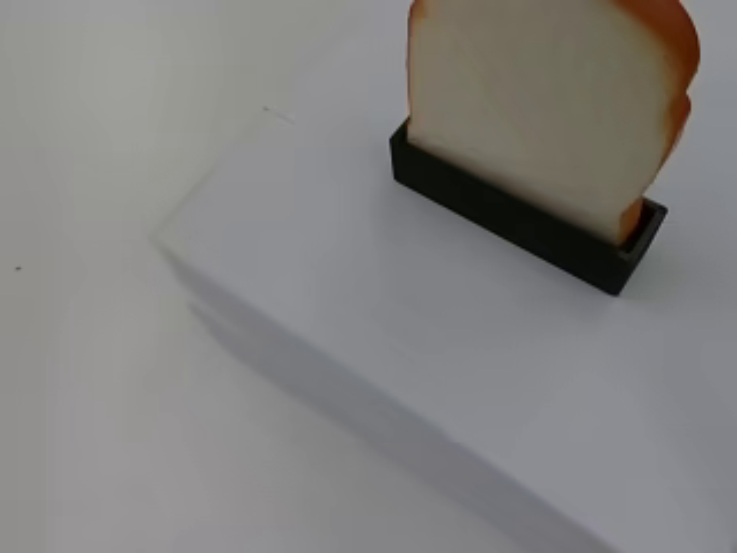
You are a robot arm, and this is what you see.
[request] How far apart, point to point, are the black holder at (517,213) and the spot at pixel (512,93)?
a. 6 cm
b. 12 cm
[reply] a
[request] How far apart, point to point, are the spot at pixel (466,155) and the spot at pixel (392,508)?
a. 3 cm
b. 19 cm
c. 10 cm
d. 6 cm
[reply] b
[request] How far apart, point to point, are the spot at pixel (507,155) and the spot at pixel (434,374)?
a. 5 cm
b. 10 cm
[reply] b
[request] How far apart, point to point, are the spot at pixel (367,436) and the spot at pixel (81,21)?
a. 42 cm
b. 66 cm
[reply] a
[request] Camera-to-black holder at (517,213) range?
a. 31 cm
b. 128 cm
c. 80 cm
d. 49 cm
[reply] a
